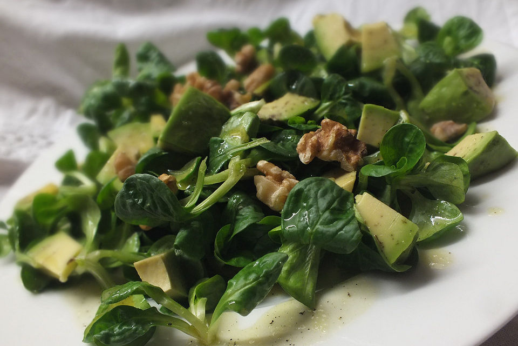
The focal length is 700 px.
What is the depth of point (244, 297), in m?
0.226
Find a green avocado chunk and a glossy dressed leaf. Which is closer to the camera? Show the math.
Green avocado chunk: pixel (459, 98), depth ≈ 28.4 cm
Glossy dressed leaf: pixel (320, 216), depth ≈ 23.0 cm
Comparison: 23.0 < 28.4
Closer: glossy dressed leaf
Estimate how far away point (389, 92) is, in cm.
30.0
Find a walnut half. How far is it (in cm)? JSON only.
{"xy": [332, 145], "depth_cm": 25.7}
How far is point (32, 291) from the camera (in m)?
0.281
